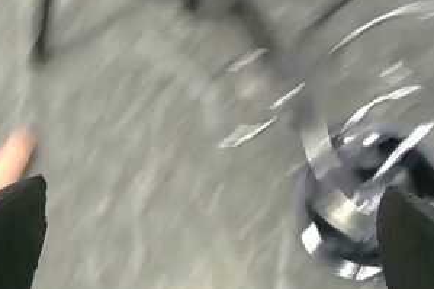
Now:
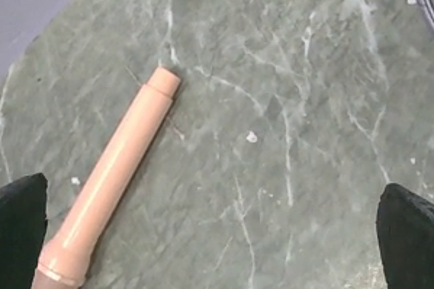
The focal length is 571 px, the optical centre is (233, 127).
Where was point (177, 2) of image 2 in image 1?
[32, 71]
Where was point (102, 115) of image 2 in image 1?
out of view
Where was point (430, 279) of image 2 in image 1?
on the gripper
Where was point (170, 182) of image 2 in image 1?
hidden
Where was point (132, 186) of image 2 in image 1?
out of view
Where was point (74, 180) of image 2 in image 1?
out of view
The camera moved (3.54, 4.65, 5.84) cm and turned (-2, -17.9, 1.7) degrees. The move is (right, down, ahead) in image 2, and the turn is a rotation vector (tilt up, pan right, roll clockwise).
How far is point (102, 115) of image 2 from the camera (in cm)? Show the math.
Match in image 1: out of view, so can't triangulate
Estimated depth ~ 56.0 cm
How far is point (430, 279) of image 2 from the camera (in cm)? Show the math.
Match in image 1: it moves with the camera, so can't triangulate
Estimated depth ~ 11.0 cm
